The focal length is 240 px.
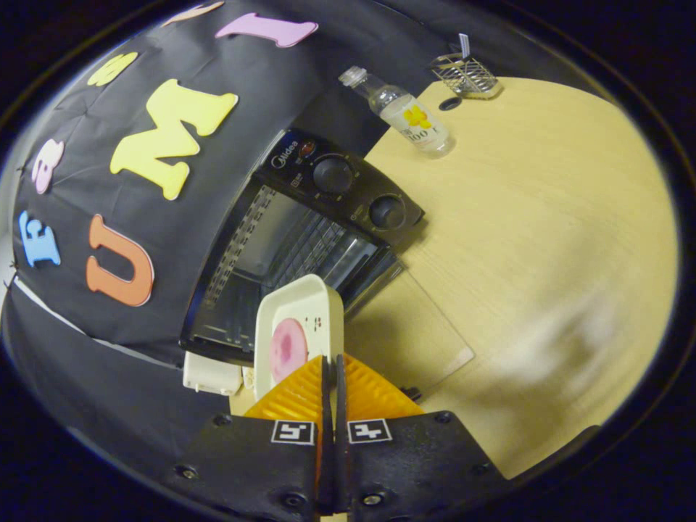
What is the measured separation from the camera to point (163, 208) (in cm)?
47.1

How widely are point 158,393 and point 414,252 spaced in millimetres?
923

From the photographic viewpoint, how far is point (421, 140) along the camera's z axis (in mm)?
278

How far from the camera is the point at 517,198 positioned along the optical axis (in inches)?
7.09

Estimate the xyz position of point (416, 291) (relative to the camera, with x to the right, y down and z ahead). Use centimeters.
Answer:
(8.1, 4.0, 26.2)

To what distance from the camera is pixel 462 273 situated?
0.21m

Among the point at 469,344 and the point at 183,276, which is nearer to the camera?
the point at 469,344

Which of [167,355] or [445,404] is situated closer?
[445,404]

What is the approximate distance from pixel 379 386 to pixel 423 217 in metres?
0.24

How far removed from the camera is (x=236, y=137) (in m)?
0.46

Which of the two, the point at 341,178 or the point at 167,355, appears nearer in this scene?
the point at 341,178

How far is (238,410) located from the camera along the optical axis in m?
0.47

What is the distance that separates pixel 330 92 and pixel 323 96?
2.4 centimetres

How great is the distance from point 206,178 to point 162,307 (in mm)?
525

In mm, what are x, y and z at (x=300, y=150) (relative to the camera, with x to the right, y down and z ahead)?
(-38, -107, 173)

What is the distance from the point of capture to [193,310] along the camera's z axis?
0.764 feet

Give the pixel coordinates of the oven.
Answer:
[298, 232]

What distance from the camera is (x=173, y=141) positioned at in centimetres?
40.4

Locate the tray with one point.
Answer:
(298,312)
